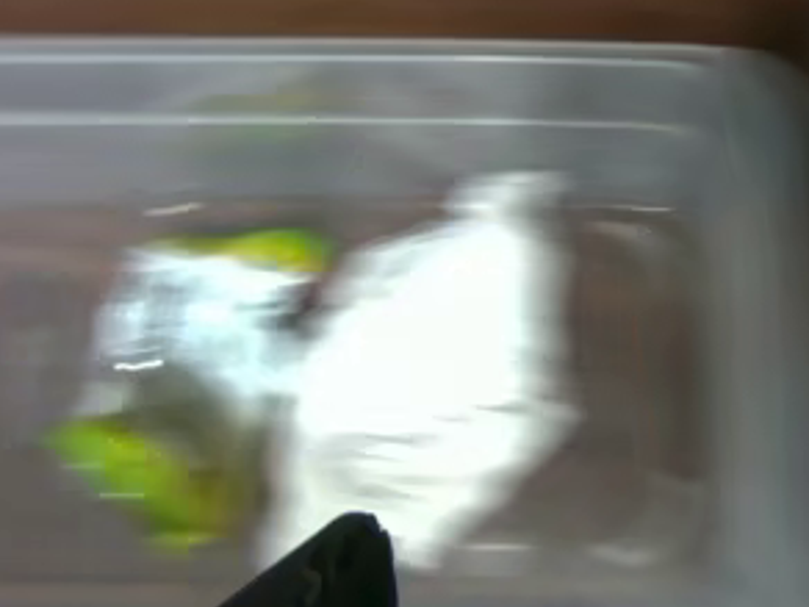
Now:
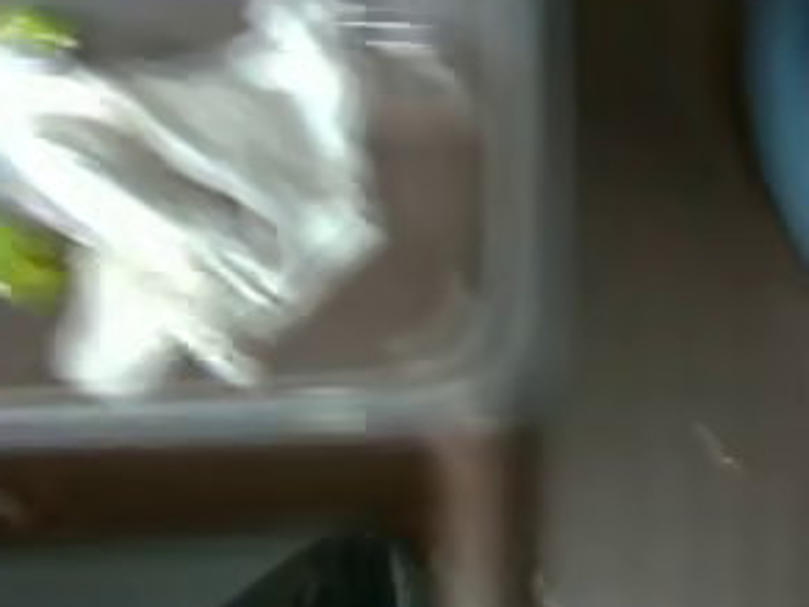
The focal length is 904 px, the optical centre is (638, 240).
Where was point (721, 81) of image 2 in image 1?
out of view
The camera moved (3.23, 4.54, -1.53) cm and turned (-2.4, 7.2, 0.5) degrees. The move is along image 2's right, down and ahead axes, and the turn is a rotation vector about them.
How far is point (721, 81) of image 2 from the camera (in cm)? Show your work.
Same point in image 1: out of view, so can't triangulate
Depth by eye ≈ 30.8 cm
